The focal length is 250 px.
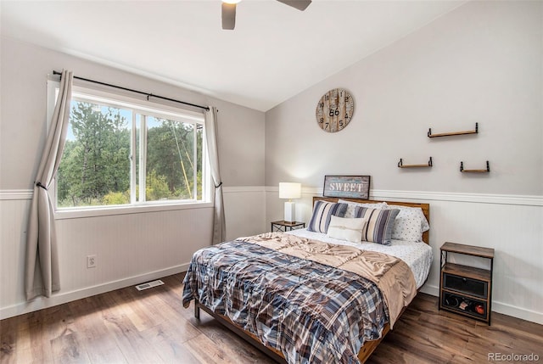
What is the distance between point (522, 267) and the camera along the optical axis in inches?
95.8

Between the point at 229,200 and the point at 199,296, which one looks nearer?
the point at 199,296

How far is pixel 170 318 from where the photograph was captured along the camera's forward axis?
2389mm

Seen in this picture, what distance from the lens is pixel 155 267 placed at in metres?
3.36

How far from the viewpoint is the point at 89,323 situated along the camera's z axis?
2293mm

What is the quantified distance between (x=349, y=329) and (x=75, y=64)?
11.5ft

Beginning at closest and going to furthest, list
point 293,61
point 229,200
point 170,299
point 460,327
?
1. point 460,327
2. point 170,299
3. point 293,61
4. point 229,200

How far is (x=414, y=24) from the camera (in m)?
2.94

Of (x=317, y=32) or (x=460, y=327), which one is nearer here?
(x=460, y=327)

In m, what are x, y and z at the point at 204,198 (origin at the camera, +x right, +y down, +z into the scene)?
(-1.06, 0.27, 3.99)

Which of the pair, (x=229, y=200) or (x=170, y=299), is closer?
(x=170, y=299)

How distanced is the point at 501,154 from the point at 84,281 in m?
4.55

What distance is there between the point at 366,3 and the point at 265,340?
3125 millimetres

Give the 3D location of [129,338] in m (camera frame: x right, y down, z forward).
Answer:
(-1.16, 1.29, 2.08)

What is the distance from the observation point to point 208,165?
3.96 meters

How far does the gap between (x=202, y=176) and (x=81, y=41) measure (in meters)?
2.13

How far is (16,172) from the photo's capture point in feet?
7.82

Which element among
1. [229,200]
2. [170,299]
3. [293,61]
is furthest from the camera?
[229,200]

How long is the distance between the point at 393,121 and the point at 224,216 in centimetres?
275

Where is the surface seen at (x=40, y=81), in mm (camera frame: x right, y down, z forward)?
(-2282, -996, 2504)

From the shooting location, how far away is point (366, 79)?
3461 millimetres

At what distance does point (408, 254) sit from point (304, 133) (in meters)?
2.45

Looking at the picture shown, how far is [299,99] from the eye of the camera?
423cm
